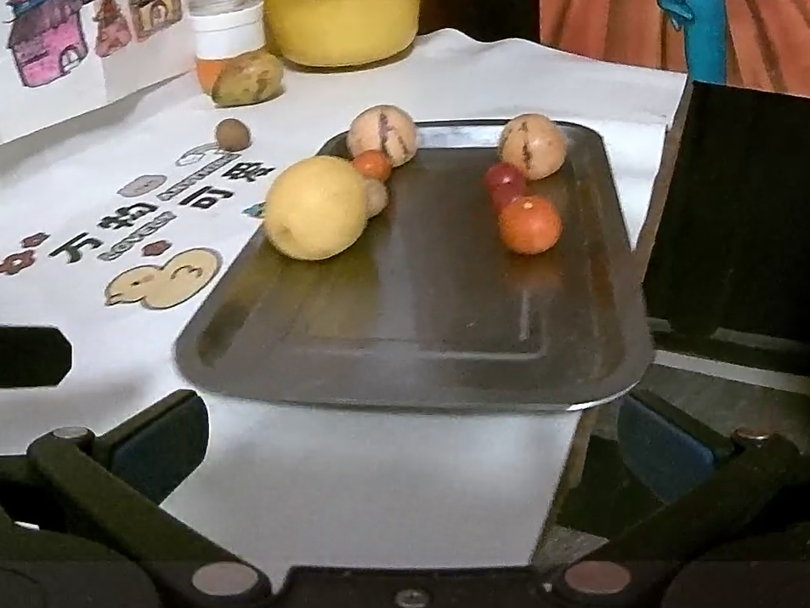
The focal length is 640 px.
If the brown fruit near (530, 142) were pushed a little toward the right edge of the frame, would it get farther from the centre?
Yes
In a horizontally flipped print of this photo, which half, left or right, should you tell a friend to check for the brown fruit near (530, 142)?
Left
